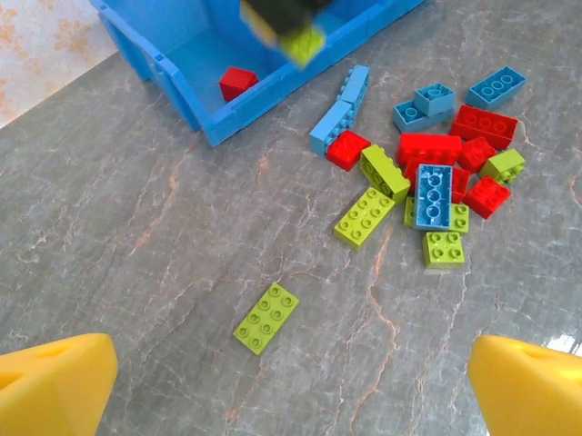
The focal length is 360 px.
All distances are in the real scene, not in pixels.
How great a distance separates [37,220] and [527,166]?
22.76 inches

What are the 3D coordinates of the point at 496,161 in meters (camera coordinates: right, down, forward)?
(0.218, -0.060, 0.369)

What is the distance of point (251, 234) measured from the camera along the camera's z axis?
39.4 centimetres

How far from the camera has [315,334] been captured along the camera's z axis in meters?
0.338

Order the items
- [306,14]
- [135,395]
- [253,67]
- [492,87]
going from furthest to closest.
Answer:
1. [253,67]
2. [492,87]
3. [135,395]
4. [306,14]

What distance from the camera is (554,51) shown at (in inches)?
18.64

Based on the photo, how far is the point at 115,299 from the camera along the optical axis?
374mm

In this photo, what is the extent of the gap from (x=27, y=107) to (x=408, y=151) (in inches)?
21.54

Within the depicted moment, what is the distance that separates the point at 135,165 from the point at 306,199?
8.88 inches

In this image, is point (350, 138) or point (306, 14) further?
point (350, 138)

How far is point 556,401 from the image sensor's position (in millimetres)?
65

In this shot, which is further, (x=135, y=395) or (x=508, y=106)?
(x=508, y=106)

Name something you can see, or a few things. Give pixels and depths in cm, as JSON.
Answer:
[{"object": "lone yellow-green brick", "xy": [265, 317], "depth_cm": 34.1}]

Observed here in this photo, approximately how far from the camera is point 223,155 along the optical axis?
1.471ft

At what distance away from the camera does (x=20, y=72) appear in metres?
0.512

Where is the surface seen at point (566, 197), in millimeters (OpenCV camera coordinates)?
(297, -23, 376)

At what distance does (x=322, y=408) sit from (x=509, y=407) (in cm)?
26.2

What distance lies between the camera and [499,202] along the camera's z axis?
0.361 meters
